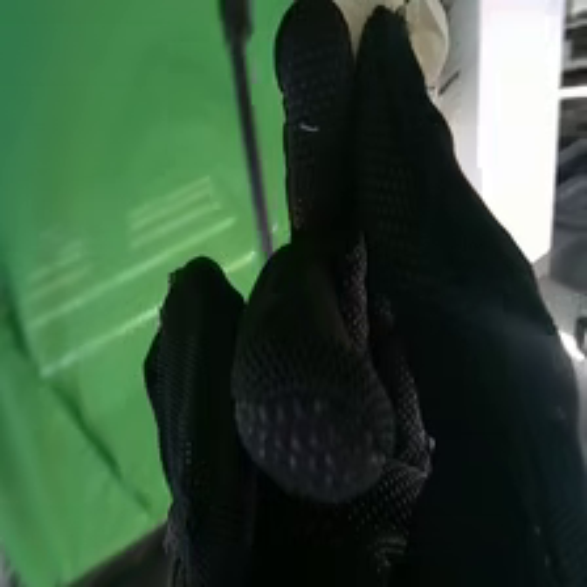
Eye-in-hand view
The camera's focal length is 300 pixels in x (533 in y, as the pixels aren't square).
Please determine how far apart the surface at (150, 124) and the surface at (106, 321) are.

44.8 centimetres

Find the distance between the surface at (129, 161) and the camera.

104.1 centimetres

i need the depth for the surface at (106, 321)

110.4 centimetres

